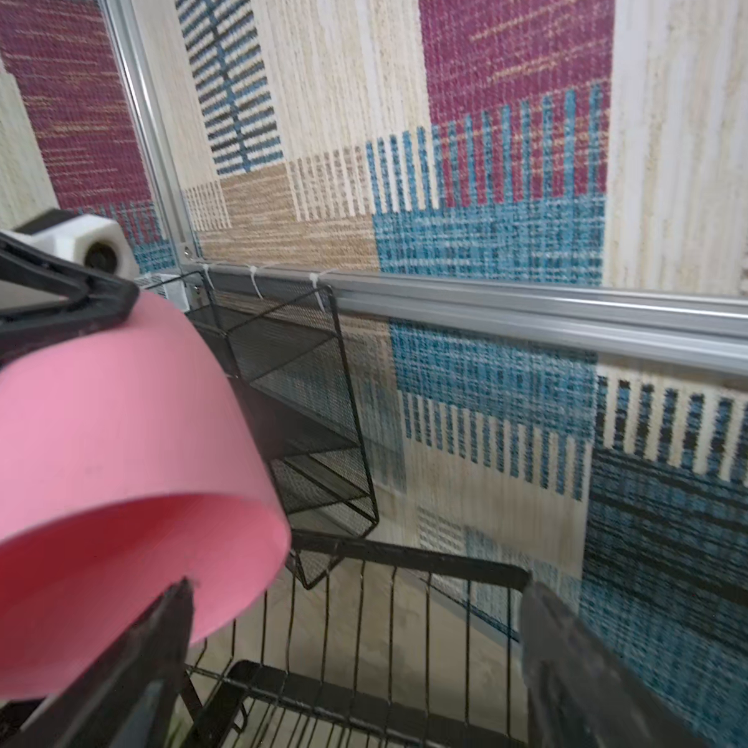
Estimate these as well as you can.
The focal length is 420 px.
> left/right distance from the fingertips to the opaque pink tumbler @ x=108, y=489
0.052 m left or so.
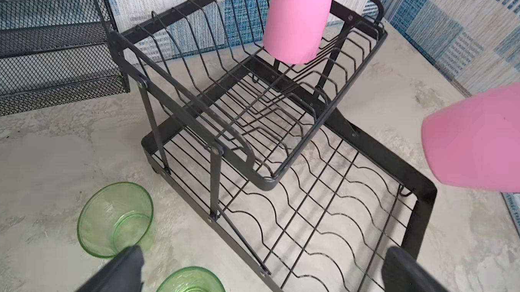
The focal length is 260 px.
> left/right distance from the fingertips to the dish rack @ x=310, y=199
0.080 m right or so.
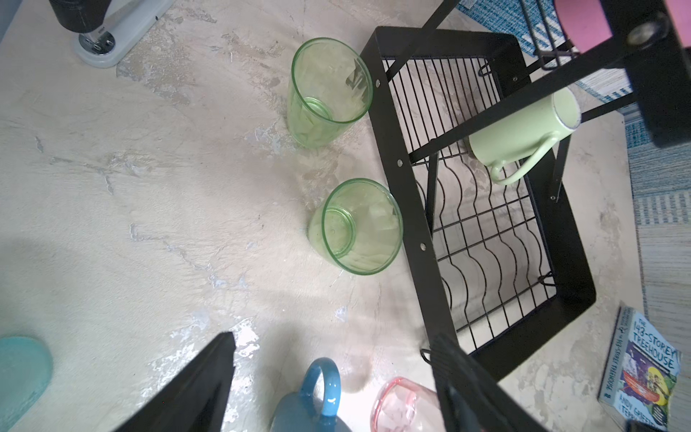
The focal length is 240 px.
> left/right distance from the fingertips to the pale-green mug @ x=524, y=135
0.251 m right or so.
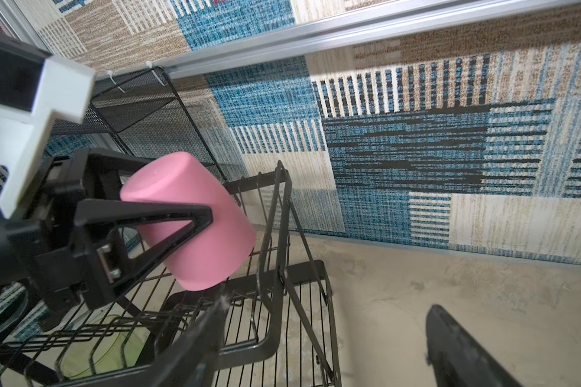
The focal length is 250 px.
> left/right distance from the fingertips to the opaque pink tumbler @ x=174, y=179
0.116 m left or so.
